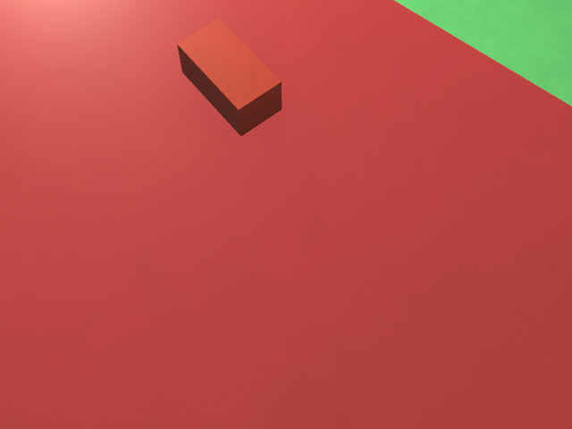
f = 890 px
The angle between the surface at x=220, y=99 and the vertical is 0°.
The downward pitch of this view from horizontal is 62°.
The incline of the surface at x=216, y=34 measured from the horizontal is 0°.
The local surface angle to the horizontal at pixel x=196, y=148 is 0°.
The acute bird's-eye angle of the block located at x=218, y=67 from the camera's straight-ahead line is 37°.
